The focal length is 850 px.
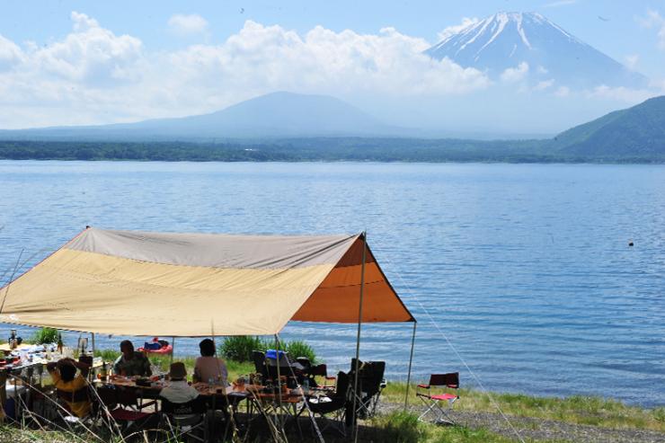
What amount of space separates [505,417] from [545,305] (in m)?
20.3

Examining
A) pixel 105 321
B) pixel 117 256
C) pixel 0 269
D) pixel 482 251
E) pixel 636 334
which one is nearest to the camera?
pixel 105 321

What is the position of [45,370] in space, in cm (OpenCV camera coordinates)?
(-514, 267, 1523)

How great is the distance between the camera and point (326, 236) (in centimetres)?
1146

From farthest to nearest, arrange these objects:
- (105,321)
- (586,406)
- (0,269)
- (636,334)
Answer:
1. (0,269)
2. (636,334)
3. (586,406)
4. (105,321)

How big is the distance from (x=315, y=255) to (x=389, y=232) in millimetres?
48377

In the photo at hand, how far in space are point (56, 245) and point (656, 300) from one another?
30691 mm

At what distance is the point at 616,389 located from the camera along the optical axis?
20531mm

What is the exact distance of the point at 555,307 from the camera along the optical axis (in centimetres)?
3303

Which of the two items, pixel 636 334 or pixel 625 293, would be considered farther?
pixel 625 293

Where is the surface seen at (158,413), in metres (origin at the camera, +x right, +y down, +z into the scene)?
(-2.05, 2.27, 10.02)

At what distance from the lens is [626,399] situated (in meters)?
19.4

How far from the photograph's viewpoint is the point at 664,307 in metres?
32.5

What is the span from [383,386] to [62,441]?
6.40m

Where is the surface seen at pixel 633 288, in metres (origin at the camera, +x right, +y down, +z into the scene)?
(13.19, 2.96, 37.31)

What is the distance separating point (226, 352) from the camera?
1939cm

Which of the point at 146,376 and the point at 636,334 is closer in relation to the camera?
the point at 146,376

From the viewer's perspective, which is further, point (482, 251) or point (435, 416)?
point (482, 251)

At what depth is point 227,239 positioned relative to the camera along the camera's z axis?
1198 centimetres

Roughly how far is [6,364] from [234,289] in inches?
127

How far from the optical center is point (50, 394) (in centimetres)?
1075

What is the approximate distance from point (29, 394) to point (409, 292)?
24956mm

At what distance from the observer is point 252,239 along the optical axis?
11.9m
